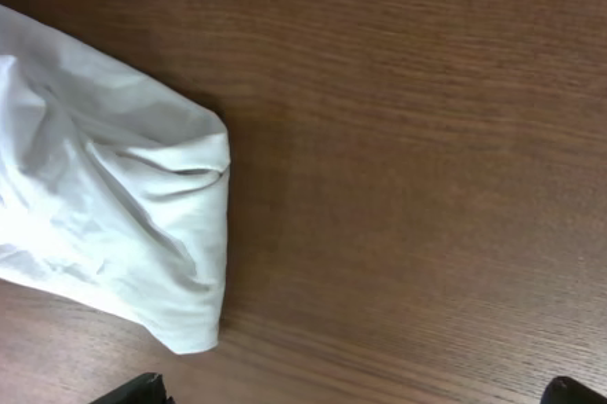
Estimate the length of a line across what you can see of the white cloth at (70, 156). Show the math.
Real span: about 15.4 cm
Opposite edges: (18, 283), (111, 58)
Span in pixels = sqrt((111 - 18)^2 + (283 - 58)^2) = 243 px
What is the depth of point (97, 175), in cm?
24.3
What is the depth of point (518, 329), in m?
0.257
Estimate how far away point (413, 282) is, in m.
0.264
